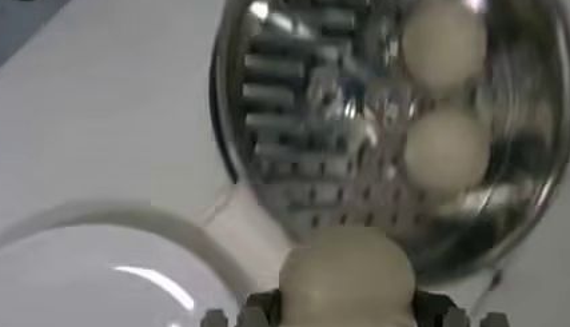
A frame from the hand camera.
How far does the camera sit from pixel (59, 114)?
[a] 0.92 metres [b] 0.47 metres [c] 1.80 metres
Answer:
b
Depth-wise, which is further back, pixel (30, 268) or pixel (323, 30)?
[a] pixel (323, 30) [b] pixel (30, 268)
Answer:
b
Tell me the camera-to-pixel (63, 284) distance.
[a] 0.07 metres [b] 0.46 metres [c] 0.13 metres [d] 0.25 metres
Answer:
b
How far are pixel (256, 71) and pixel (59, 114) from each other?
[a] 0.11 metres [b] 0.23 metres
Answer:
b
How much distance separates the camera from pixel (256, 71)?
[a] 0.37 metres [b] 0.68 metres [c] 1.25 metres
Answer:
a
